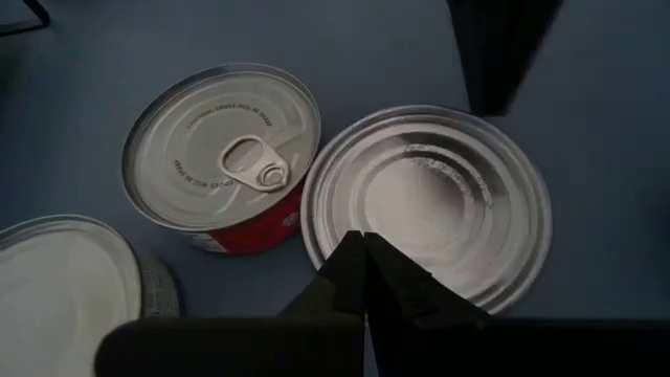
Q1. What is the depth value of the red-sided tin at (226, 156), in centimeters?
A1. about 13.2 centimeters

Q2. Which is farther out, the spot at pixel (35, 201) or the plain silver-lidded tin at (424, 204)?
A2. the spot at pixel (35, 201)

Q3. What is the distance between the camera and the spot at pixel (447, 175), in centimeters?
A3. about 10.7 centimeters

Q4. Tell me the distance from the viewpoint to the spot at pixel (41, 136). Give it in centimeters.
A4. about 18.7 centimeters

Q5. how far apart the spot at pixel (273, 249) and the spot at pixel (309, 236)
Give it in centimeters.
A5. about 3.9 centimeters

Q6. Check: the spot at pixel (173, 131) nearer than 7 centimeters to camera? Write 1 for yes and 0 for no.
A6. 0

